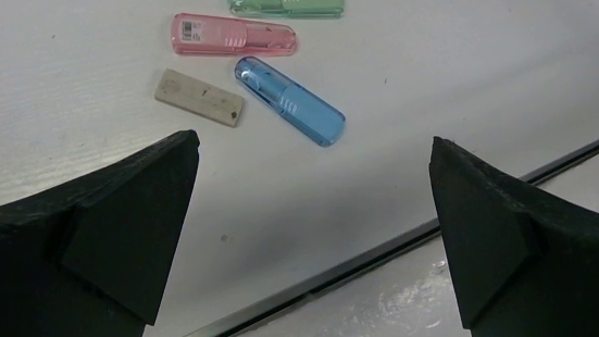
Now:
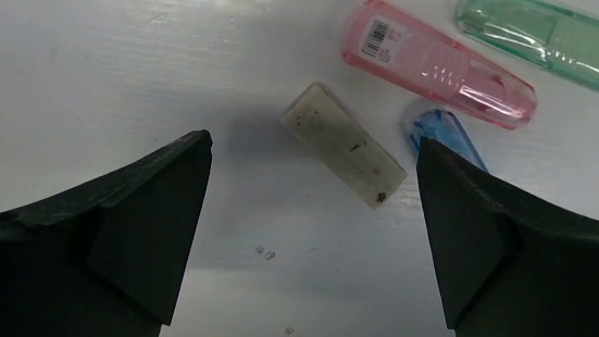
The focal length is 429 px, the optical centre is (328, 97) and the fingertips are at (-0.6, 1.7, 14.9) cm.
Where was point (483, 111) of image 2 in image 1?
[268, 49]
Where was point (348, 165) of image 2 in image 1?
[205, 104]
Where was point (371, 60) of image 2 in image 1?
[189, 42]
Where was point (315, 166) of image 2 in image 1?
[184, 115]
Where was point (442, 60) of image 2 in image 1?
[229, 29]
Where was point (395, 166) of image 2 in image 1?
[232, 95]
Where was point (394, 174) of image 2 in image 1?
[234, 99]
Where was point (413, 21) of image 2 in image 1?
[205, 16]
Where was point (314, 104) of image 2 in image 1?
[170, 78]
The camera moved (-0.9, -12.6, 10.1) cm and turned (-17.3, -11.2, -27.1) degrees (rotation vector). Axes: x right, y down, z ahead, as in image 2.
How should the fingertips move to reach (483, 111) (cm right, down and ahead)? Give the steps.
Match in image 1: (268, 49)
Lens distortion: small
Without the rotation = (268, 49) rotated by (17.3, 11.2, 27.1) degrees = (411, -91)
Disparity in y = -91 - 111 = -202 px
Pixels from centre = -91 - 97 = -188 px
Depth = (focal length * move down - pixels from centre * move ahead) / disparity = (429 * (-12.6) - (-188) * 10.1) / (-202) = (-5405.4 - (-1898.8)) / (-202) = -3506.6 / (-202) = 17.4 cm
Right of the camera = (x - centre x) * depth / focal length = (483 - 328) * 17.4 / 429 = 6.3 cm
Down from the camera = (y - centre y) * depth / focal length = (111 - 97) * 17.4 / 429 = 0.6 cm
Offset = (right, down, depth) - fingertips = (6.3, 0.6, 17.4) - (-0.6, 1.7, 14.9) = (6.9, -1.1, 2.5) cm
Is that point where the fingertips would close? no
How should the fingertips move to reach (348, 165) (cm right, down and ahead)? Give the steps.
Match in image 1: (205, 104)
Lens distortion: small
Without the rotation = (205, 104) rotated by (17.3, 11.2, 27.1) degrees = (326, -62)
Disparity in y = -62 - 165 = -227 px
Pixels from centre = -62 - 97 = -159 px
Depth = (focal length * move down - pixels from centre * move ahead) / disparity = (429 * (-12.6) - (-159) * 10.1) / (-227) = (-5405.4 - (-1605.9)) / (-227) = -3799.5 / (-227) = 16.7 cm
Right of the camera = (x - centre x) * depth / focal length = (348 - 328) * 16.7 / 429 = 0.8 cm
Down from the camera = (y - centre y) * depth / focal length = (165 - 97) * 16.7 / 429 = 2.6 cm
Offset = (right, down, depth) - fingertips = (0.8, 2.6, 16.7) - (-0.6, 1.7, 14.9) = (1.4, 0.9, 1.8) cm
Is that point where the fingertips would close? no
